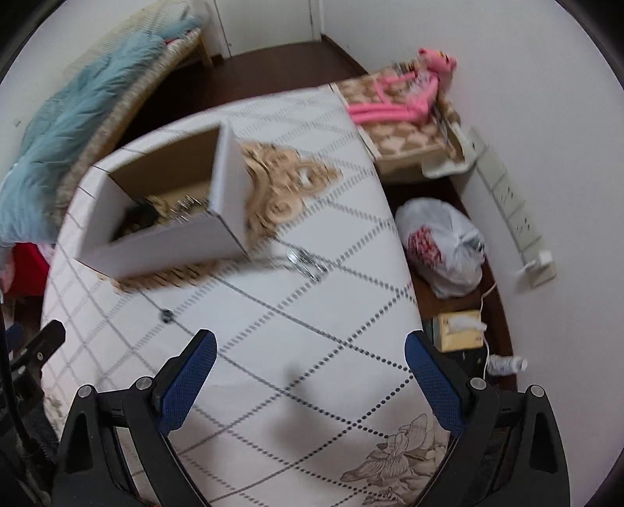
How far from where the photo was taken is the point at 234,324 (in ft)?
0.636

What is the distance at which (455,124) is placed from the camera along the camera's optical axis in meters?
0.514

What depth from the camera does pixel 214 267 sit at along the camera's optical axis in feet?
0.706

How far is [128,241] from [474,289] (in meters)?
0.776

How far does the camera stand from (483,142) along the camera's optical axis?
446 millimetres

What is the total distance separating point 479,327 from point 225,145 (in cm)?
63.0

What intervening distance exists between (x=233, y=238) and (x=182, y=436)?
189mm

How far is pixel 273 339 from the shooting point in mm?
187

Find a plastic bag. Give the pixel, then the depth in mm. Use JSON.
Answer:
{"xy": [445, 246], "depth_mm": 477}

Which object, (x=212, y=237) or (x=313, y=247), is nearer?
(x=212, y=237)

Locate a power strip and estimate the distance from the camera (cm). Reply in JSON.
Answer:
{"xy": [515, 218], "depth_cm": 41.2}

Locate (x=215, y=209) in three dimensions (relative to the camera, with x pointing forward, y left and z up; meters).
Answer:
(0.152, 0.065, 0.038)

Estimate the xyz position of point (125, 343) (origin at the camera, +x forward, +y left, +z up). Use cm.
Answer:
(19.1, 19.7, -8.4)

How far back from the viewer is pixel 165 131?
326 millimetres

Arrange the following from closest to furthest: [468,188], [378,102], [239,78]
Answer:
1. [468,188]
2. [378,102]
3. [239,78]

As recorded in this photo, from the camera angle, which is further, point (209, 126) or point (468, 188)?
point (468, 188)

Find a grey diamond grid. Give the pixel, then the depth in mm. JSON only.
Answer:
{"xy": [273, 351], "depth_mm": 183}

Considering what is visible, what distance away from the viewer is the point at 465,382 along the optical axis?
0.065 meters

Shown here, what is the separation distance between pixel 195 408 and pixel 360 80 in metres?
0.966

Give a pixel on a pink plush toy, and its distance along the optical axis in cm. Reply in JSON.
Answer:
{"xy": [410, 94], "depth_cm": 54.4}

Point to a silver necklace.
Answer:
(306,263)

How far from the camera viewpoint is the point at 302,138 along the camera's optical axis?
27.3 centimetres
